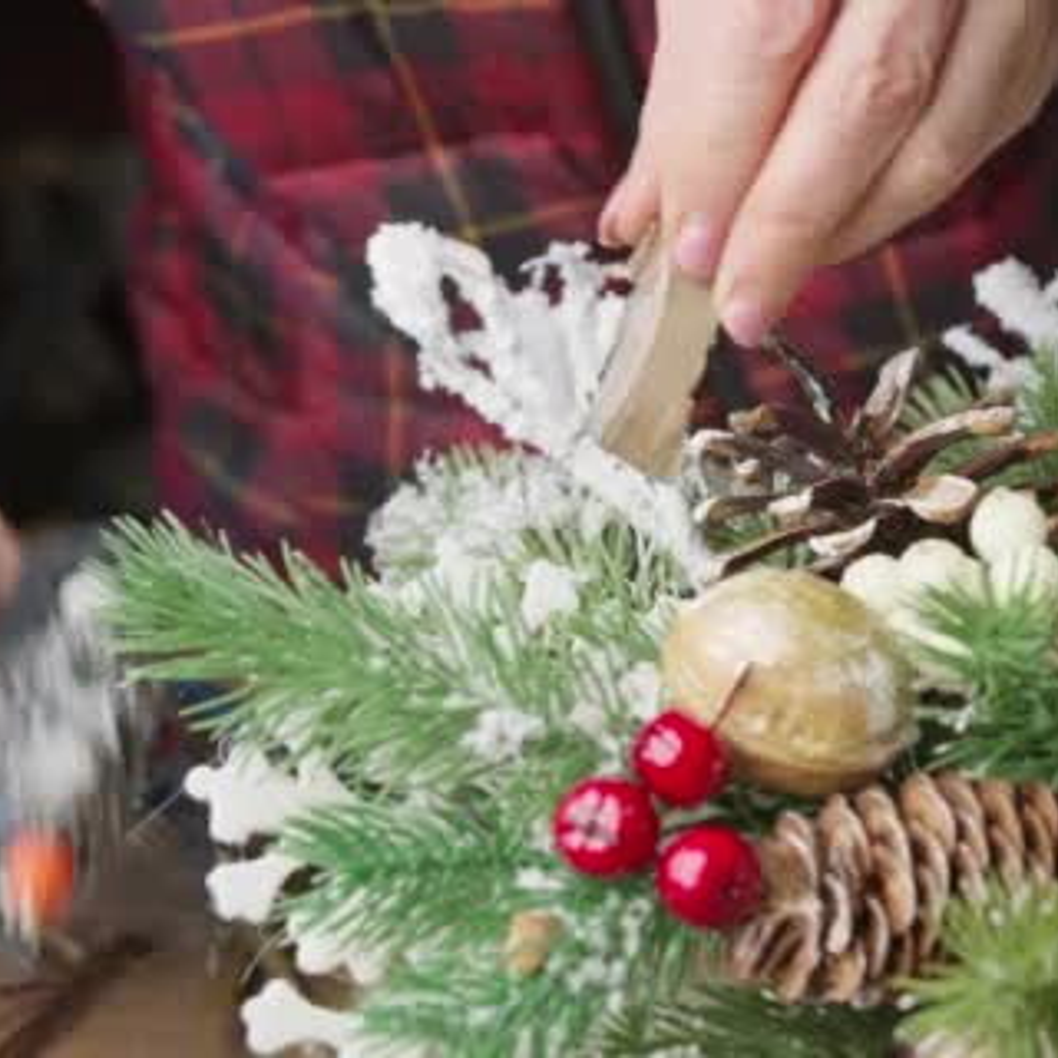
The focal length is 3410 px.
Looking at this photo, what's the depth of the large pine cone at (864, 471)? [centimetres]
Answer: ~66.7cm
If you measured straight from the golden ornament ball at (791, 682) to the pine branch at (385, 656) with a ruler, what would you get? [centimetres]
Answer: ~8.5cm
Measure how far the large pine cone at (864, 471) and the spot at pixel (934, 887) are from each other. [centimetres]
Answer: ~10.5cm
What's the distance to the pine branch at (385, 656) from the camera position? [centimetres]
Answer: ~63.9cm
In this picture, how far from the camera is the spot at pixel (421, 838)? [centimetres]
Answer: ~61.5cm
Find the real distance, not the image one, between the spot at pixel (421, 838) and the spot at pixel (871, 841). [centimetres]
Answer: ~8.2cm
